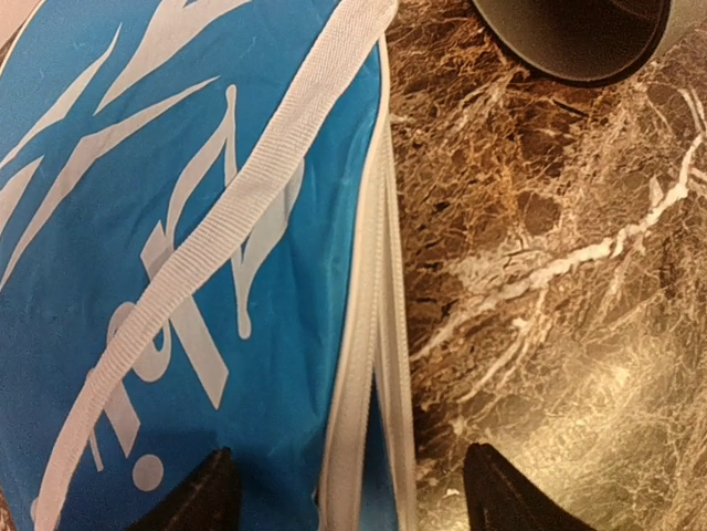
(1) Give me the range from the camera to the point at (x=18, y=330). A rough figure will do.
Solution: 11 cm
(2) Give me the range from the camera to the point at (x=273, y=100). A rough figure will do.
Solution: 12 cm
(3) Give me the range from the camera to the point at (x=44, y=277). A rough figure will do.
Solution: 11 cm
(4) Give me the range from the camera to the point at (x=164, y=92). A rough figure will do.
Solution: 12 cm
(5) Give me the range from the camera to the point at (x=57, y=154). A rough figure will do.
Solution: 12 cm
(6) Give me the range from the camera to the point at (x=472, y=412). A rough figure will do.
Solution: 11 cm
